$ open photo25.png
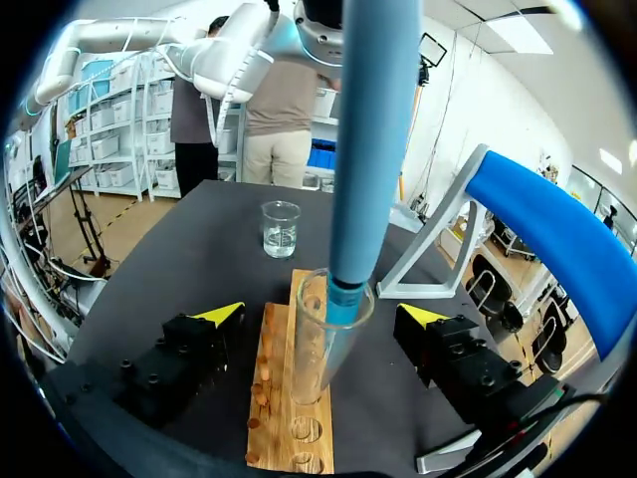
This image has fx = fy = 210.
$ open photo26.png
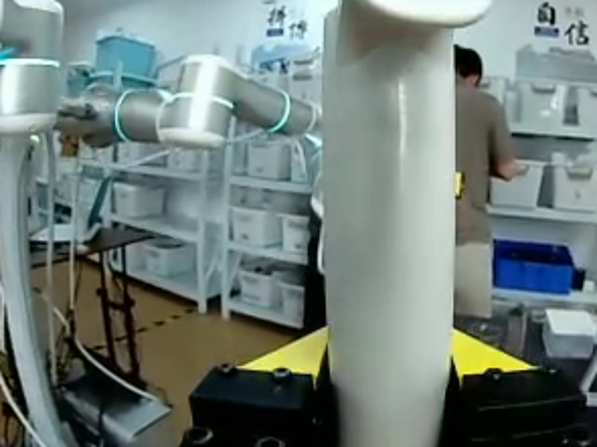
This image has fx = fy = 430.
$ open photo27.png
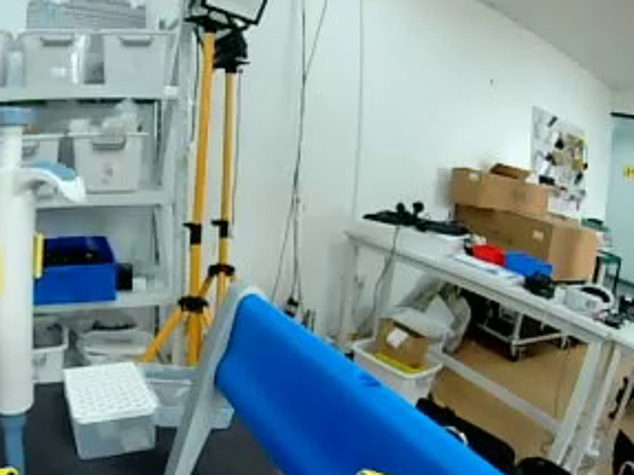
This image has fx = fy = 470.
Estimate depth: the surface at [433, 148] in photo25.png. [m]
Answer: 2.09
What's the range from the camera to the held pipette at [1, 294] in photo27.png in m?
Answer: 0.16
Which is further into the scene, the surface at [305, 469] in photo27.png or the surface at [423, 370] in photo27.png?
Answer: surface at [423, 370] in photo27.png
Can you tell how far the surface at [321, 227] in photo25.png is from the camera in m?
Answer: 0.48
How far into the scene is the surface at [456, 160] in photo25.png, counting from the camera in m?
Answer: 2.19
